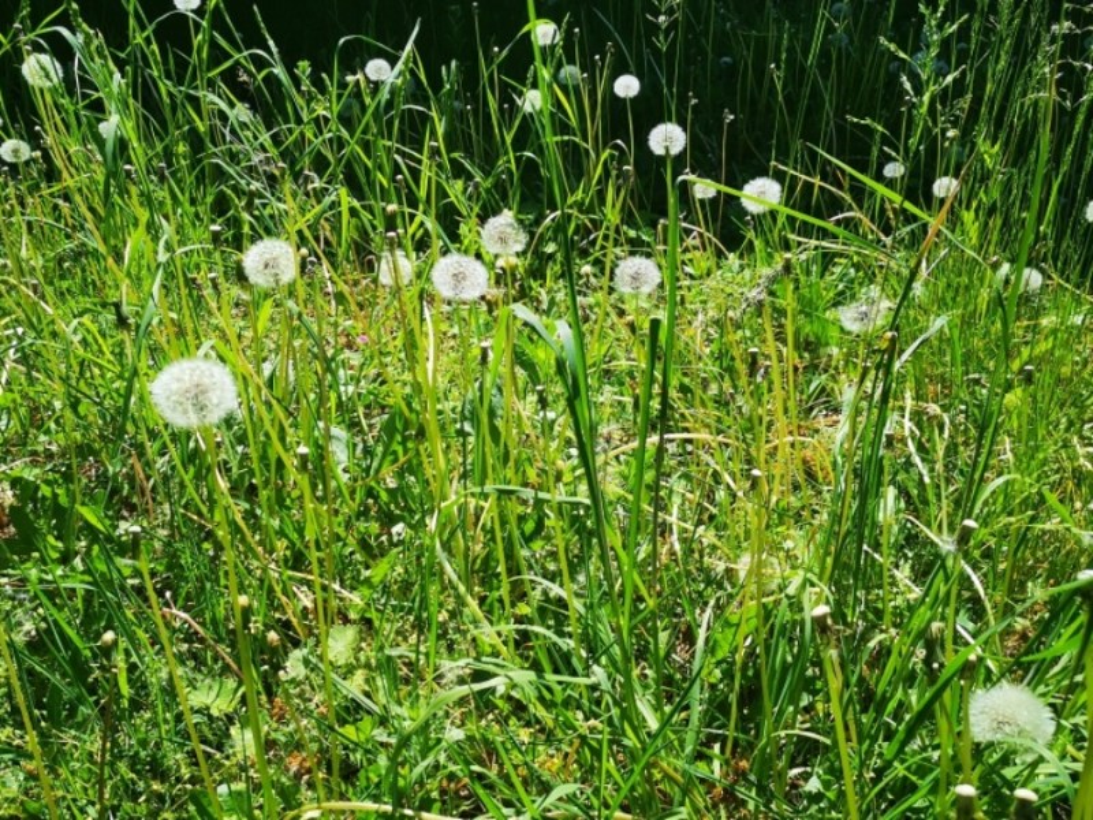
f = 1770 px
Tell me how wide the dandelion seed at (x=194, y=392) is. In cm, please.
4.5 centimeters

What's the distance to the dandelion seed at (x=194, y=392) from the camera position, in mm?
920 millimeters

